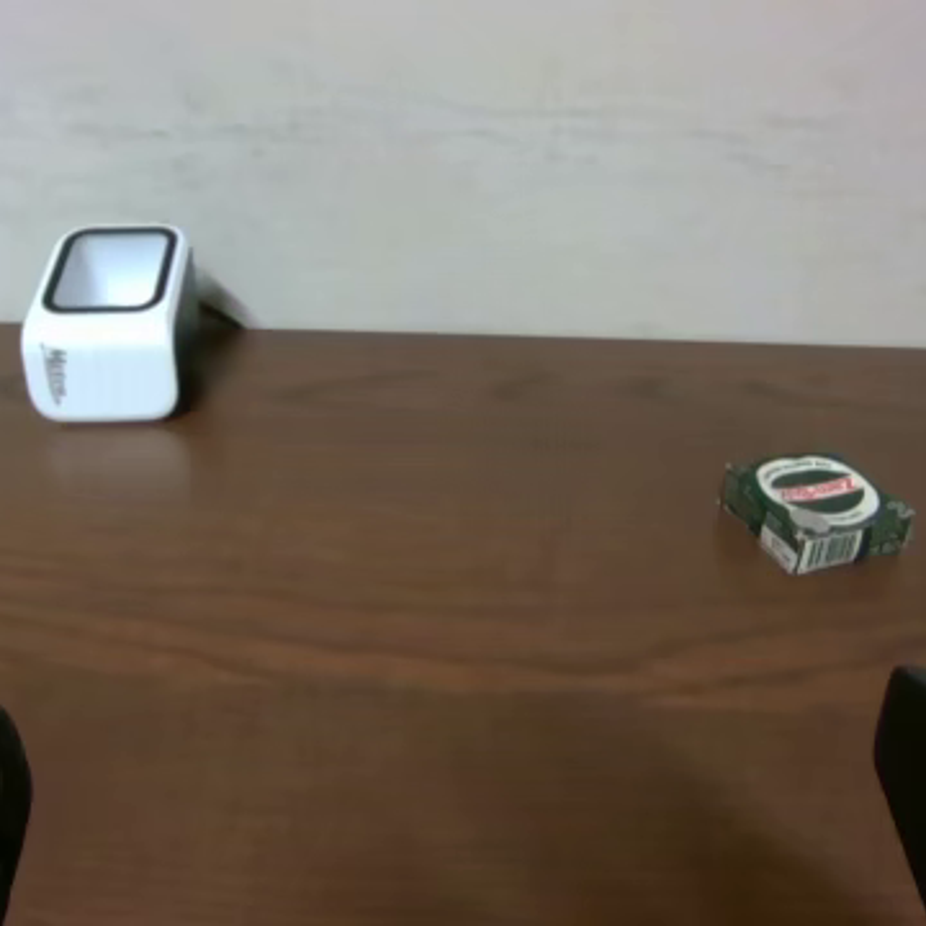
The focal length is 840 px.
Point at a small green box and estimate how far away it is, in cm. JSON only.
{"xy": [811, 505], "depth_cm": 38.4}
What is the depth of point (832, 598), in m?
0.37
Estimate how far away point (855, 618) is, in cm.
35.6
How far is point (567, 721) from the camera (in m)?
0.31
